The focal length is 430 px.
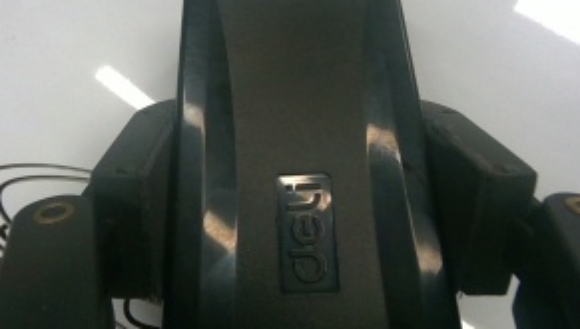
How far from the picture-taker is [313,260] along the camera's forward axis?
0.08 metres

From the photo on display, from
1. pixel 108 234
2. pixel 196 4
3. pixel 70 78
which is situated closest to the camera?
pixel 108 234

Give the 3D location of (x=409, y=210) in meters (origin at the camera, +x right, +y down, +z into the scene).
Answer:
(0.022, 0.008, 0.082)

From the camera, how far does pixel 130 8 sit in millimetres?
133

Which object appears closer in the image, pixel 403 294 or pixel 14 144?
pixel 403 294

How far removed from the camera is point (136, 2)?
13.4 cm

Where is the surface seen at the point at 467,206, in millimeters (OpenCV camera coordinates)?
(31, 7, 78)

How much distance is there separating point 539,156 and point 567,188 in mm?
11

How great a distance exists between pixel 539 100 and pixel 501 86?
12 mm

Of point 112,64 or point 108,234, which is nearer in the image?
point 108,234

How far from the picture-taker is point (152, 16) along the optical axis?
13.3 cm

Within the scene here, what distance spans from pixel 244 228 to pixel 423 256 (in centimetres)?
3.2

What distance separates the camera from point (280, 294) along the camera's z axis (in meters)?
0.08

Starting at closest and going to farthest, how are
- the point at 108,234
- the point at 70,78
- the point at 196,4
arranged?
the point at 108,234 → the point at 196,4 → the point at 70,78

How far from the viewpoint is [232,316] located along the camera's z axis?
0.244 feet

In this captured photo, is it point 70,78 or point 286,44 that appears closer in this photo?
point 286,44

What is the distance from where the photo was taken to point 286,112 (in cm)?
8.7

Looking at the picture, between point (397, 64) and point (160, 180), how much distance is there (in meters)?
0.05

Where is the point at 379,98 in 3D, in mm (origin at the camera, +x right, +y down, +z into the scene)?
(18, -13, 89)

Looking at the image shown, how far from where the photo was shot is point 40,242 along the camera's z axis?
61 mm

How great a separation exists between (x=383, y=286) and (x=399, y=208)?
0.047ft

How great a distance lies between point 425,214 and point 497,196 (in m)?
0.01

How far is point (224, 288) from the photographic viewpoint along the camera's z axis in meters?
0.08
